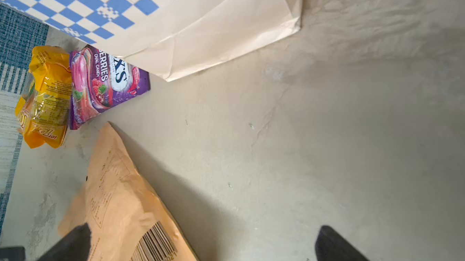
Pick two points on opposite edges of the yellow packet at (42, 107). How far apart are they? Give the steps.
Actual span ≈ 18.0 cm
Endpoints: (38, 146), (49, 46)
Span in the image = √((49 - 38)² + (146 - 46)²) = 101 px
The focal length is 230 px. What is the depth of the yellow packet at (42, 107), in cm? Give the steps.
Distance from the camera = focal length × actual span / span in the image = 230 × 18.0 / 101 = 41.0 cm
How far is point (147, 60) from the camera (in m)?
0.217
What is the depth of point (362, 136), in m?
0.156
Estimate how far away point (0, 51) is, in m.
0.624
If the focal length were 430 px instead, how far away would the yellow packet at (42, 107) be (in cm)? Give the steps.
Distance from the camera = focal length × actual span / span in the image = 430 × 18.0 / 101 = 76.6 cm
